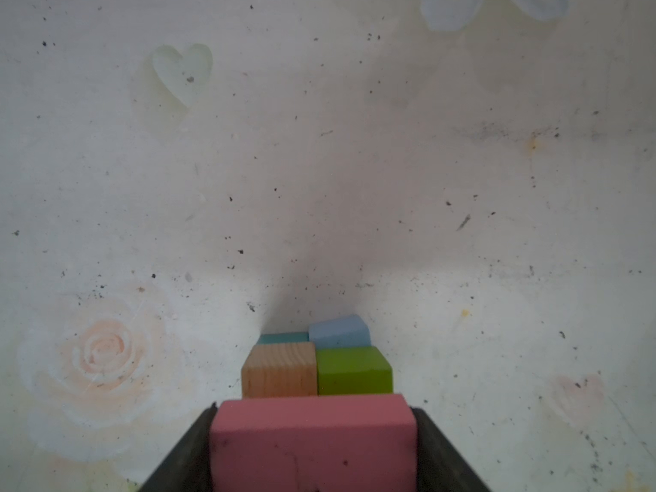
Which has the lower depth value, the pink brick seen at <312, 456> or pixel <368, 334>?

The pink brick seen at <312, 456>

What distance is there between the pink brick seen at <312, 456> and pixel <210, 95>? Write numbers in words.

One hundred seventy-three millimetres

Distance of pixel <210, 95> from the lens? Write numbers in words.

One hundred sixty-six millimetres

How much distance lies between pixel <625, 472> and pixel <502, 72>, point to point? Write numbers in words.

Two hundred forty-two millimetres

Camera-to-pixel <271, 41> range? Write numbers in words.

One hundred sixty-nine millimetres

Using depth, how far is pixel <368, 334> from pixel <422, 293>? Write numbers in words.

Fifty millimetres

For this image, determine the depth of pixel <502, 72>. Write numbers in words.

One hundred eighty millimetres

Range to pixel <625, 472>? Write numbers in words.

One hundred eighty-two millimetres

